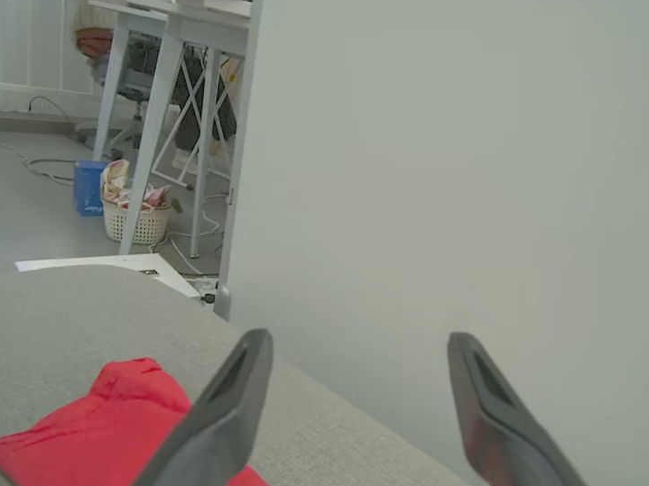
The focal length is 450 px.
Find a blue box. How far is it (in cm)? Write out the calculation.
Location: (86, 168)
Edge pixels: (87, 216), (90, 162)
Apparent span = √((90 − 87)² + (216 − 162)²) = 54 px
True span ≈ 21.4 cm
Depth = focal length × true span / apparent span = 450 × 21.4 / 54 = 178.3 cm
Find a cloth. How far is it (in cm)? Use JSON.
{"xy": [74, 461], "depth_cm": 32.4}
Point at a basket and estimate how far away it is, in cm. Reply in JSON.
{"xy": [153, 217], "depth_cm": 159.2}
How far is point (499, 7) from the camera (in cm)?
50.5
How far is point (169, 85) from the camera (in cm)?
117.3
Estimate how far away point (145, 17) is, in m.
1.509
